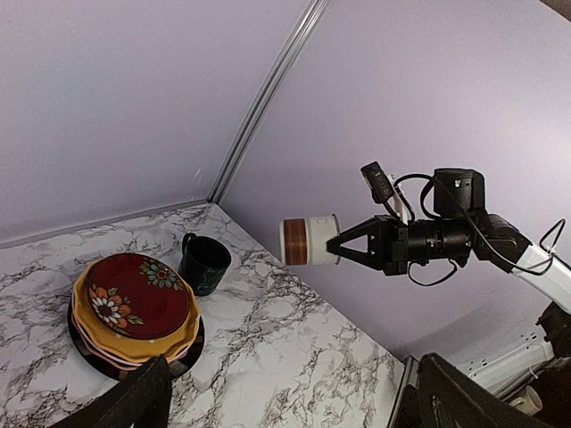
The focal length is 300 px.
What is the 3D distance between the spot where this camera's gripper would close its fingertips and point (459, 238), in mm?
352

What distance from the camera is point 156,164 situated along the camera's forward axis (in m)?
0.628

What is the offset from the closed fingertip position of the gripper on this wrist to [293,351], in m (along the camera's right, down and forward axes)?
(0.003, 0.205, 0.462)

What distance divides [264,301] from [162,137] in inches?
16.49

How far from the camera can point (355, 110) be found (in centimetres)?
67.8

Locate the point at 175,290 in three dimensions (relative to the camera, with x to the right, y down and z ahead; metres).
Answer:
(-0.185, 0.112, 0.449)

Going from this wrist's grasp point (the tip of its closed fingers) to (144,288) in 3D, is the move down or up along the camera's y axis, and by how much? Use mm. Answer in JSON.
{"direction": "down", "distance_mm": 53}

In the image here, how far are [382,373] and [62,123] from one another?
814 millimetres

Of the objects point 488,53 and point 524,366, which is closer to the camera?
point 524,366

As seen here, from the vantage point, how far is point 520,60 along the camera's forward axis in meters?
0.470

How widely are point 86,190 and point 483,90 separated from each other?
0.861m

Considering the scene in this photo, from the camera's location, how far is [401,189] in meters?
0.661

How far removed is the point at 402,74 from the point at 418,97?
0.220 feet

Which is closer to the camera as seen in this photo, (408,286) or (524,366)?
(524,366)

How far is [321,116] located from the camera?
721 mm

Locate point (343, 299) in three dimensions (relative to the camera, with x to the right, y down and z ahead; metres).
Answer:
(0.140, 0.209, 0.773)

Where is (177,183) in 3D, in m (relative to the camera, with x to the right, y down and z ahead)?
(-0.291, -0.095, 0.731)

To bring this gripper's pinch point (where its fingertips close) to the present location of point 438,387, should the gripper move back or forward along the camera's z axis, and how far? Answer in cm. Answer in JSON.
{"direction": "back", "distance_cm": 1.7}

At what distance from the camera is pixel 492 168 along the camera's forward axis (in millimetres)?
556

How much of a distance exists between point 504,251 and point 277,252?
23.84 inches

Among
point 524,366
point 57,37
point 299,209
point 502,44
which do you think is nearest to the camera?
point 57,37

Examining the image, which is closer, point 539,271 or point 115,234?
point 539,271

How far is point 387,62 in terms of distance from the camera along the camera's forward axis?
61.9cm

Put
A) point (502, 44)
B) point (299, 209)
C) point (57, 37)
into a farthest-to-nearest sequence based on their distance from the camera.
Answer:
point (299, 209)
point (502, 44)
point (57, 37)

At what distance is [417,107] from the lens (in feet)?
2.000

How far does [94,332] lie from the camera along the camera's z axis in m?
0.316

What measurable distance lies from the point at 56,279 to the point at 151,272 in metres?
0.175
